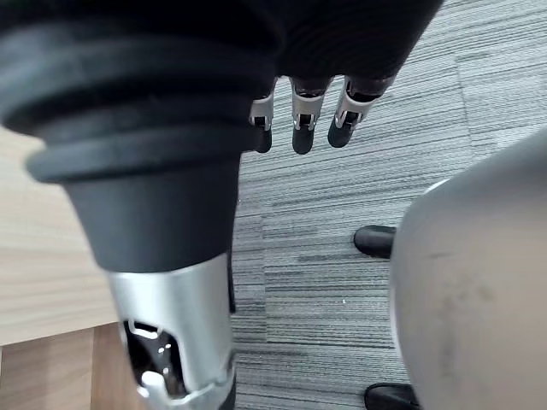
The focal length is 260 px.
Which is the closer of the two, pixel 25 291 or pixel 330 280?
pixel 25 291

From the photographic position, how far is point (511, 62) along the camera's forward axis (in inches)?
21.95

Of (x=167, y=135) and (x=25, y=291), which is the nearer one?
(x=167, y=135)

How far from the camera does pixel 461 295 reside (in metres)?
0.106

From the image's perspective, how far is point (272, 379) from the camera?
59.9 cm

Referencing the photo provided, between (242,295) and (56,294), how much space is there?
0.424 m

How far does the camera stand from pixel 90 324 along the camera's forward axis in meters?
0.330

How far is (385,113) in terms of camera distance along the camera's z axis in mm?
623

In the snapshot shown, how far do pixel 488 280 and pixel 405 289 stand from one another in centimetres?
4.2

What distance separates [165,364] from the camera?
66 mm

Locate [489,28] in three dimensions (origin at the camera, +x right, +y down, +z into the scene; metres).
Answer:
(0.522, -0.438, 0.585)

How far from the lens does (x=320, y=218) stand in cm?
63.0

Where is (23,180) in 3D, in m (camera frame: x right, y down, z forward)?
(-0.264, -0.038, 0.278)

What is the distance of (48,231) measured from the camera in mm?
295

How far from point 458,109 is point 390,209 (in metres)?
0.270

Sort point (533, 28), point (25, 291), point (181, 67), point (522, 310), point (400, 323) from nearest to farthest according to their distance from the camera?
1. point (181, 67)
2. point (522, 310)
3. point (400, 323)
4. point (25, 291)
5. point (533, 28)

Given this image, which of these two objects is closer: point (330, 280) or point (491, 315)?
point (491, 315)

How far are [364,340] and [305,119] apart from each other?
538 mm

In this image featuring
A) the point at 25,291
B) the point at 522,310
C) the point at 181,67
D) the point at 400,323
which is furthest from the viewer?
the point at 25,291

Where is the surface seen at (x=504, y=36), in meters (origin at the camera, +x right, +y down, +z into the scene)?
(0.547, -0.412, 0.571)

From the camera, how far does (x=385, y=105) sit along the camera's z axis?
626mm

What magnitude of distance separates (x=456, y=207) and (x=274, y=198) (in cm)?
56.6

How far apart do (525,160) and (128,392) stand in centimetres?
80.1
